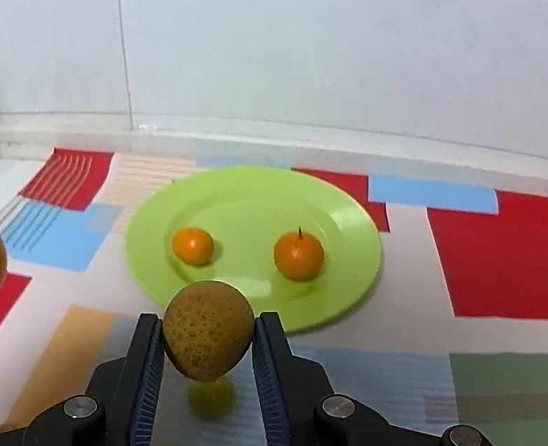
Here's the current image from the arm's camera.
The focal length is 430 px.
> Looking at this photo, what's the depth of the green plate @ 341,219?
0.398 m
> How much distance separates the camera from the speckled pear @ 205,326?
0.109 m
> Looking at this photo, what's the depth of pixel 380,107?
0.439 m
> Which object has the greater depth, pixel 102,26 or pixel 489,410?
pixel 102,26
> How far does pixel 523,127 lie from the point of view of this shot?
0.428 m
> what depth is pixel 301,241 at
0.333 m
